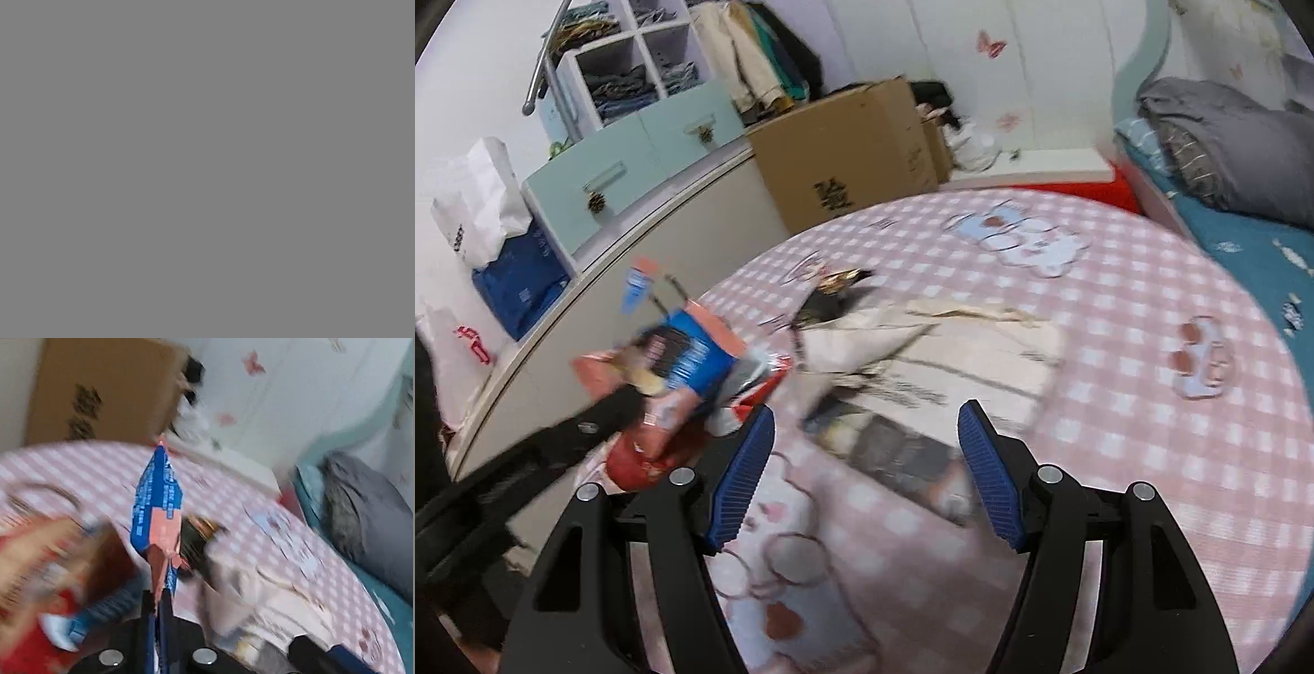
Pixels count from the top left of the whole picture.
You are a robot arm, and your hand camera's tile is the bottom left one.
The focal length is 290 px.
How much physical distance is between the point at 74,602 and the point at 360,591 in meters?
0.396

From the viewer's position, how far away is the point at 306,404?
1.504 meters

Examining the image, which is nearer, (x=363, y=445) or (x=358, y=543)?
(x=358, y=543)

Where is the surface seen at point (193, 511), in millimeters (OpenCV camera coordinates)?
(-15, 5, 331)

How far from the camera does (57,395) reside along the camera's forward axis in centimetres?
86.4

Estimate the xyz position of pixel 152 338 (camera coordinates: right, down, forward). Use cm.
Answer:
(-14.2, -51.0, 77.4)

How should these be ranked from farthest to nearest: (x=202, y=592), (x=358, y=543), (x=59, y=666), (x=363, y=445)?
(x=363, y=445), (x=358, y=543), (x=202, y=592), (x=59, y=666)

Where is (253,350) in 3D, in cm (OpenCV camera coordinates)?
(27.8, -82.0, 138.4)

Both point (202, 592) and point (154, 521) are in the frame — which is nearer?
point (154, 521)

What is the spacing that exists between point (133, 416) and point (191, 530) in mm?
744

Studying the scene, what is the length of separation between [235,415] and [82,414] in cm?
90.9

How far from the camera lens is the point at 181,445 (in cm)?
135.6

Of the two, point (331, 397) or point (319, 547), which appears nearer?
point (319, 547)

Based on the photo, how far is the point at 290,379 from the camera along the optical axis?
4.738ft

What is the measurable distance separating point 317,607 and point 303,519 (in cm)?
110.9

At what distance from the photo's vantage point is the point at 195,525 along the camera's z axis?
27.7 centimetres

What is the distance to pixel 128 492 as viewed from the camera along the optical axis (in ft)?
0.991

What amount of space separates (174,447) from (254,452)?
545 mm

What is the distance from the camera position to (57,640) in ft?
0.396

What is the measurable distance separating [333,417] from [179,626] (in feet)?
5.586

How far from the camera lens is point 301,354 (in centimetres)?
136.9

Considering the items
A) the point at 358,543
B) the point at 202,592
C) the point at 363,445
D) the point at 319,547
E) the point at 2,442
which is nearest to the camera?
the point at 202,592

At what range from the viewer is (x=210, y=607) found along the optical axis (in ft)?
0.670
